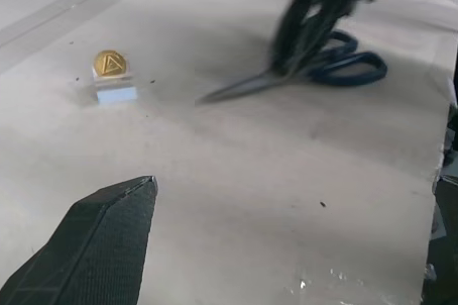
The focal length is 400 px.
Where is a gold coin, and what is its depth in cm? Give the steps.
Location: (110, 64)
Edge pixels: (94, 63), (126, 63)
Apparent size = 126 - 94 = 32 px
Physical size ≈ 2.3 cm
Distance from the camera = focal length × physical size / apparent size = 400 × 2.3 / 32 = 28.7 cm
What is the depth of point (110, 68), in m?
0.297
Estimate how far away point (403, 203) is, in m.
0.259
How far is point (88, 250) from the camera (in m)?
0.065
